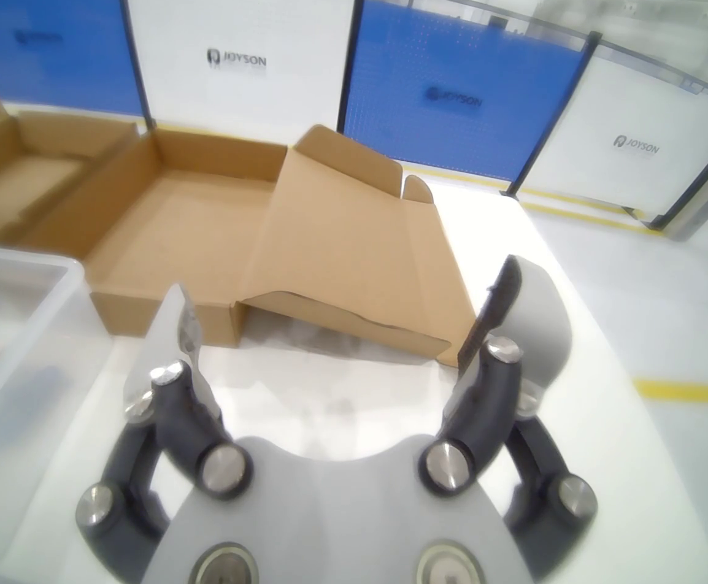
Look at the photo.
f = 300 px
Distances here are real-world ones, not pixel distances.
(1) How far is pixel [474, 133] from pixel [51, 274]?
Solution: Estimated: 2.6 m.
(2) Pixel [51, 274] and pixel [474, 133]: how much farther off is the second one?
Solution: Around 2.0 m deeper.
(3) Looking at this photo, is pixel [335, 107] or pixel [334, 31] farther from where the picture was taken?
Solution: Pixel [335, 107], by depth.
(4) I want the one farther from the camera, pixel [310, 357] or pixel [624, 15].
Solution: Pixel [624, 15], by depth.
(5) At what distance from the camera does pixel [363, 102] appear?
Solution: Around 2.0 m.
